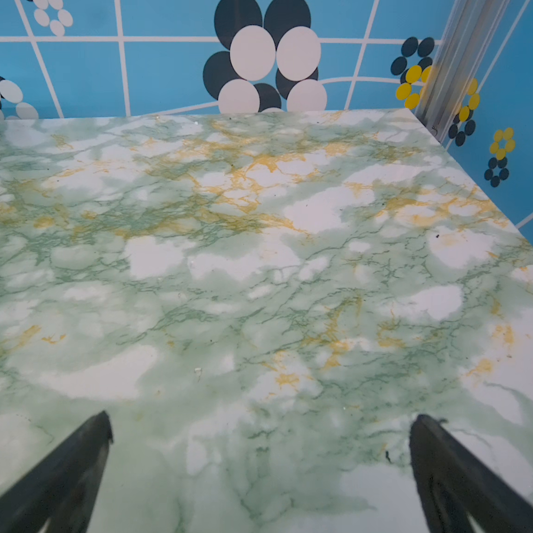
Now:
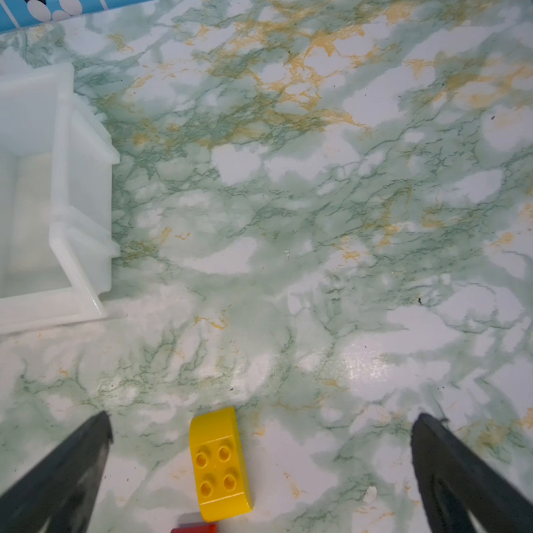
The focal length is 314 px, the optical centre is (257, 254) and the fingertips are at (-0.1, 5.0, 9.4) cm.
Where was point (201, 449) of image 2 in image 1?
out of view
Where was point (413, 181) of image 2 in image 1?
[363, 291]
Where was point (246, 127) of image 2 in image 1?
[174, 222]
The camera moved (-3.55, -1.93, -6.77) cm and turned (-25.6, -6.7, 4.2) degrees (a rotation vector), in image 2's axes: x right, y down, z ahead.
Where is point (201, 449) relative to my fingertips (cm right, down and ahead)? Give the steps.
Same point in image 1: out of view, so can't triangulate
Depth by eye ≈ 21.4 cm
Right of the camera ≈ -3.8 cm
Down from the camera ≈ 12.6 cm
Offset = (right, down, depth) - fingertips = (-3.8, 12.6, 21.4) - (-0.1, 5.0, 9.4) = (-3.7, 7.6, 12.0) cm
Between the fingers? no
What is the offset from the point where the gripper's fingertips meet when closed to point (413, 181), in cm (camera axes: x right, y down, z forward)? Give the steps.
Same point in image 1: (363, 291)
Lens distortion: small, but non-square pixels can throw off triangulation
Depth by eye ≈ 26.8 cm
Right of the camera ≈ 13.3 cm
Down from the camera ≈ -5.8 cm
Offset = (right, down, depth) - fingertips = (13.3, -5.8, 26.8) - (-0.1, 5.0, 9.4) = (13.4, -10.8, 17.4) cm
Between the fingers? no
